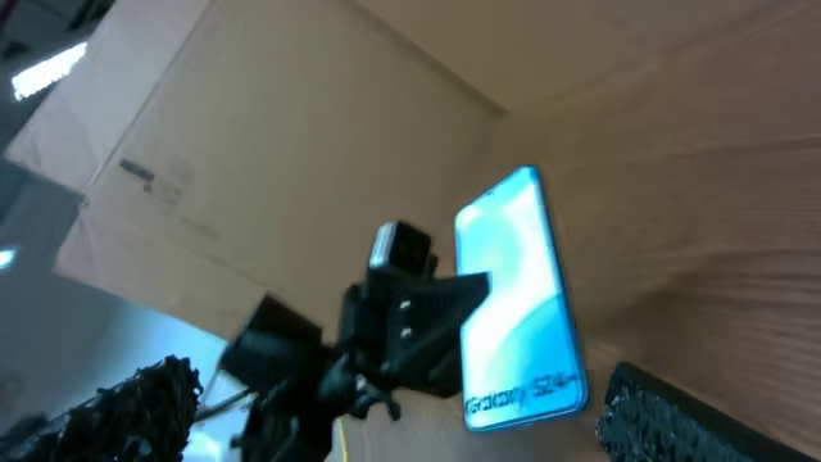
side shift to align with the phone at pixel (522, 365) (meters; count left as positive)	-0.060
remaining stroke from fingertips to the phone at pixel (522, 365) (meters)	0.095
